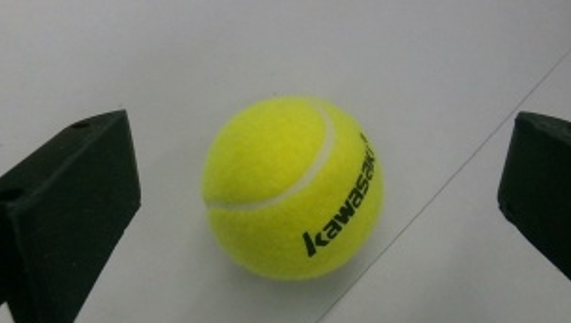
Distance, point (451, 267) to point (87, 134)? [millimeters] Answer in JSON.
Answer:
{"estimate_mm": 157}
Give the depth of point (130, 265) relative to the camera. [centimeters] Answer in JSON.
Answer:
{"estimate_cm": 17.0}
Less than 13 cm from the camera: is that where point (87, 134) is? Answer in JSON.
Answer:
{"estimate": true}
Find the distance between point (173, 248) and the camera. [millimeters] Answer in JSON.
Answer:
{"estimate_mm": 174}
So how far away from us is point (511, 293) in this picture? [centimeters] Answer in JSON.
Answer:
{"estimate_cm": 17.4}
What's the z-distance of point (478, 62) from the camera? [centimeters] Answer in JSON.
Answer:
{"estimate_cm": 22.4}
